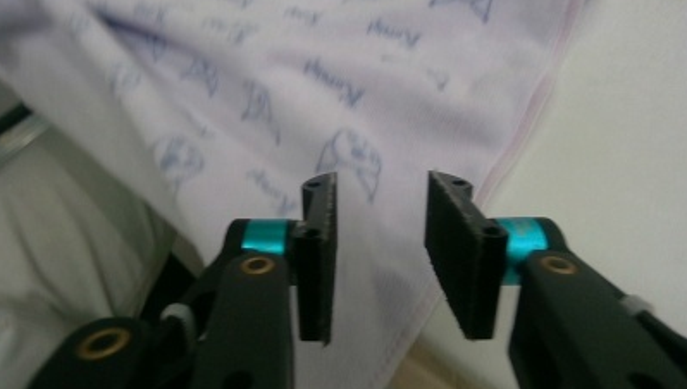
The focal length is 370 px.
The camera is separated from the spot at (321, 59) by 16.3 centimeters.
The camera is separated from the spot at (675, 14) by 16.4 centimeters.
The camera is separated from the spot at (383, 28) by 16.5 centimeters.
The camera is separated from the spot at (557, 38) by 15.3 centimeters.
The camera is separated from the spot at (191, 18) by 18.3 centimeters.
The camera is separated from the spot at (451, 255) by 8.2 centimeters.
